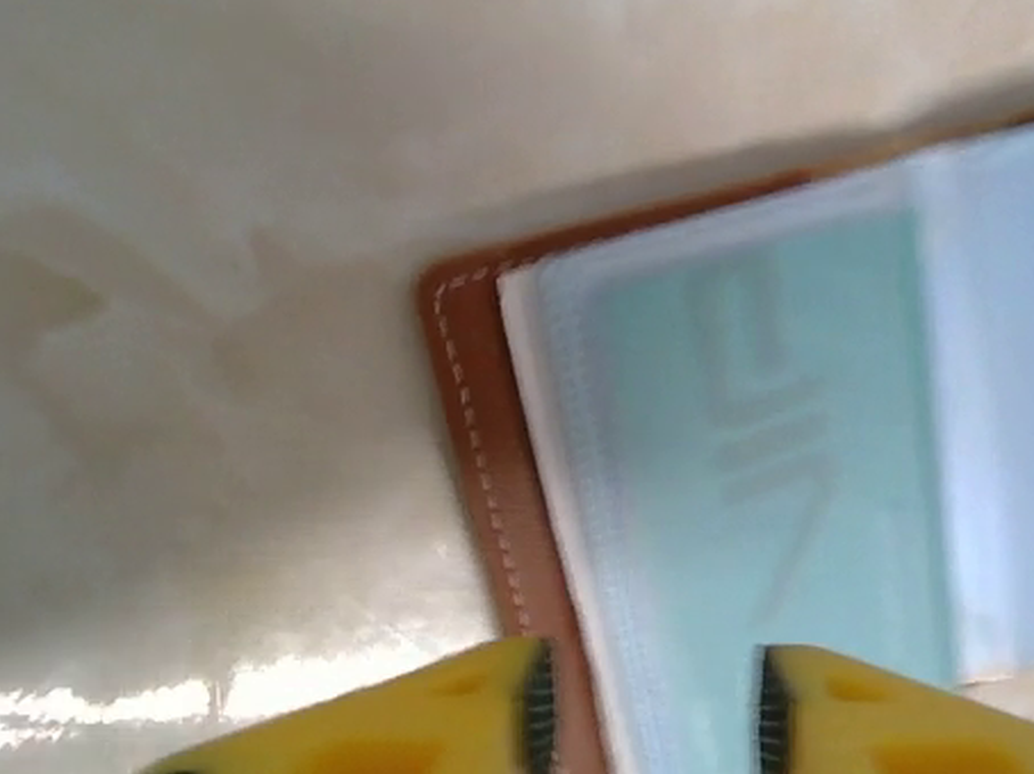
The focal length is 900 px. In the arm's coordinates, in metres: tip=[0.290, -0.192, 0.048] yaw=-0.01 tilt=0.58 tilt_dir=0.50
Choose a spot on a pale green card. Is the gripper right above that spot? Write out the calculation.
Pale green card: pixel (759, 465)
Going straight down, the gripper lands at: (545, 581)
Gap right in the picture ≈ 0.031 m
Gap up in the picture ≈ 0.013 m
Picture right, in the arm's axes = (cos(yaw), sin(yaw)) = (cos(-0.01), sin(-0.01)) = (1.000, -0.010)
Picture up, in the arm's axes = (-sin(yaw), cos(yaw)) = (0.010, 1.000)
Move = gap right × picture right + gap up × picture up = 0.031 × (1.000, -0.010) + 0.013 × (0.010, 1.000) = (0.031, 0.013) m
New position = tip + move = (0.290, -0.192) + (0.031, 0.013) = (0.321, -0.179) m
Distance to move = √(0.031² + 0.013²) = 0.034 m
Lined up (within 0.02 m)? 0.034 ≥ 0.02, so no
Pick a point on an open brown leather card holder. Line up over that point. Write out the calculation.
Open brown leather card holder: pixel (468, 465)
Going straight down, the gripper lands at: (545, 581)
Gap right in the picture ≈ -0.009 m
Gap up in the picture ≈ 0.017 m
Picture right, in the arm's axes = (cos(yaw), sin(yaw)) = (cos(-0.01), sin(-0.01)) = (1.000, -0.010)
Picture up, in the arm's axes = (-sin(yaw), cos(yaw)) = (0.010, 1.000)
Move = gap right × picture right + gap up × picture up = -0.009 × (1.000, -0.010) + 0.017 × (0.010, 1.000) = (-0.009, 0.017) m
New position = tip + move = (0.290, -0.192) + (-0.009, 0.017) = (0.281, -0.175) m
Distance to move = √((-0.009)² + 0.017²) = 0.019 m
Lined up before the move (within 0.02 m)? 0.019 < 0.02, so yes
